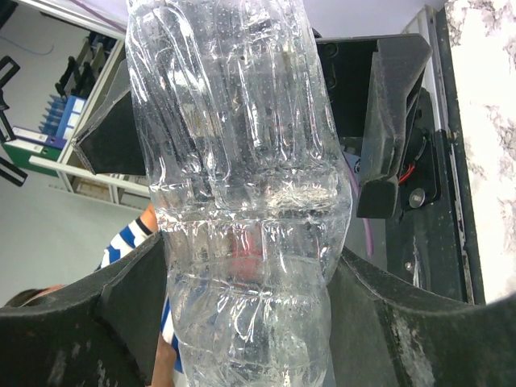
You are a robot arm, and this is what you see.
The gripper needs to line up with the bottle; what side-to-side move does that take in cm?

0.2 cm to the right or so.

